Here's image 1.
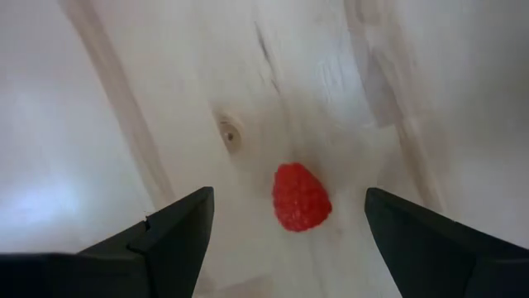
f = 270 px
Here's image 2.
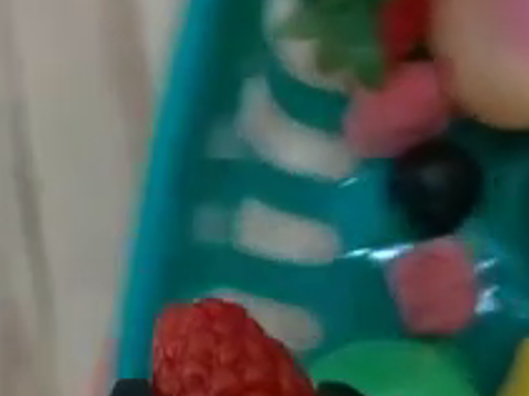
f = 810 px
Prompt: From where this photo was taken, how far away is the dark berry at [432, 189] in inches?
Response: Around 9.9 inches

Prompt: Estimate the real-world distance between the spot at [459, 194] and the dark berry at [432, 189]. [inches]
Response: Around 0.3 inches

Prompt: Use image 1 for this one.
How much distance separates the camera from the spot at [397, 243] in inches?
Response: Around 3.4 inches

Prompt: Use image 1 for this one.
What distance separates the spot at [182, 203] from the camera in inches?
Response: Around 3.4 inches

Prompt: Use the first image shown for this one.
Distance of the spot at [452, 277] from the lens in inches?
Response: Around 2.5 inches

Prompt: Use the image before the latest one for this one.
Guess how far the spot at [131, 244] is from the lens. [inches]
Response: Around 2.4 inches

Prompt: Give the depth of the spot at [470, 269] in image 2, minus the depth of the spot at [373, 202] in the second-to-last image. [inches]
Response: 6.1 inches

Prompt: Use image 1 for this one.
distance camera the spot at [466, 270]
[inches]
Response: Around 2.3 inches

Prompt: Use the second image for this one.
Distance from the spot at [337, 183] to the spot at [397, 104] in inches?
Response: Around 1.2 inches

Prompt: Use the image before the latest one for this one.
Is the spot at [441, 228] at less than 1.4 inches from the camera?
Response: No

